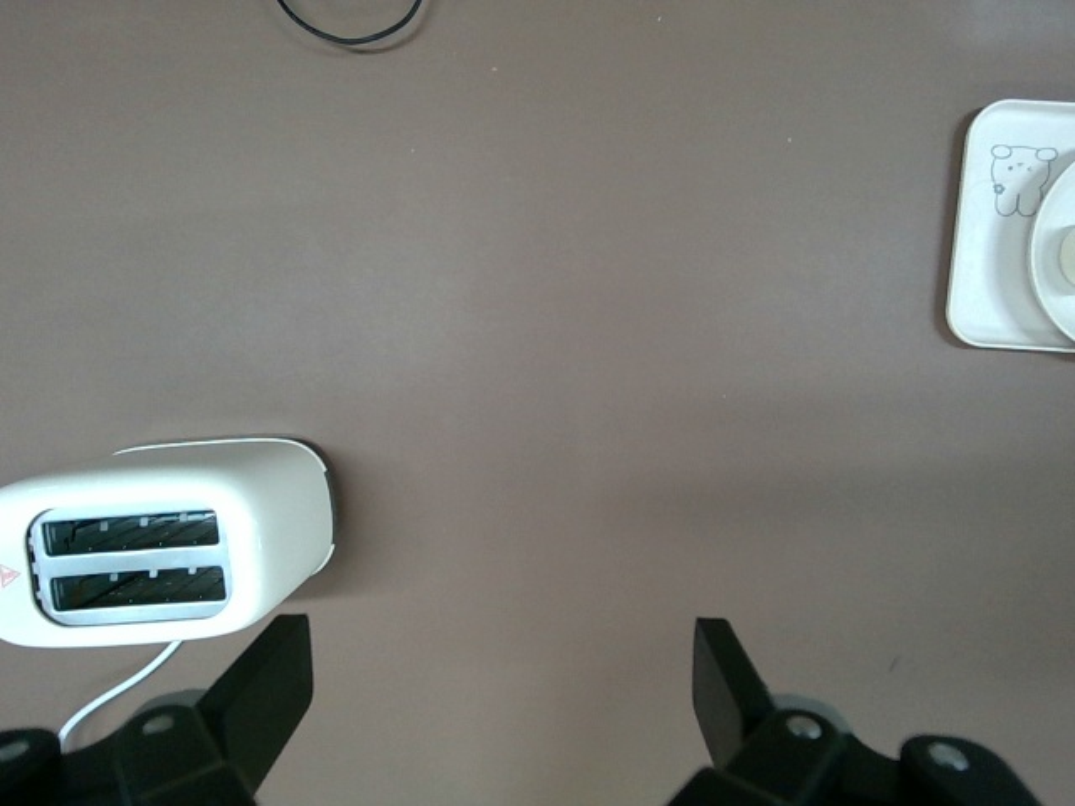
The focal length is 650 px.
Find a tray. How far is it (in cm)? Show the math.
Position in the image: (1020, 141)
Edge pixels: (1011, 99), (1011, 348)
Apparent size = 348 − 99 = 249 px
Actual size ≈ 22.6 cm
Depth = focal length × actual size ÷ apparent size = 650 × 22.6 ÷ 249 = 59.0 cm
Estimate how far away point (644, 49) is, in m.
0.591
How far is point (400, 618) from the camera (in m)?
0.628
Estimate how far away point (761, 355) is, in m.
0.609
